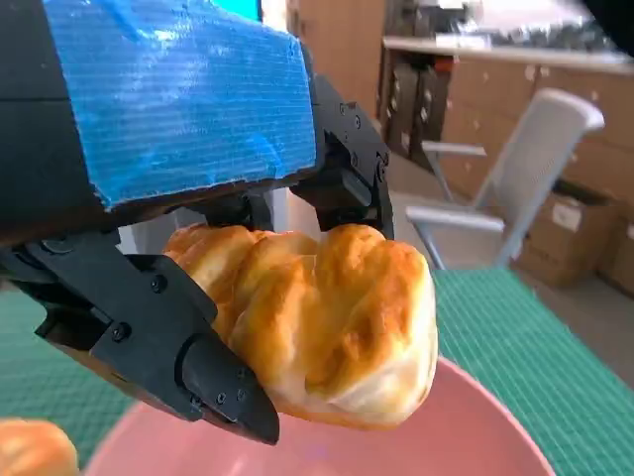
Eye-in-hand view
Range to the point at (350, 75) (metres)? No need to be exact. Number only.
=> 3.4
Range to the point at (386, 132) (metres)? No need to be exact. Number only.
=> 3.3
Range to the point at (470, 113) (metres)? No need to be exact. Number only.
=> 2.3
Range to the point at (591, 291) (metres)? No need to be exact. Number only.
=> 1.6
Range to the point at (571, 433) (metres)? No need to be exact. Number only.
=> 0.3
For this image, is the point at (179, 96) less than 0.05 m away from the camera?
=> No
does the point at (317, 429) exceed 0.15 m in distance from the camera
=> Yes
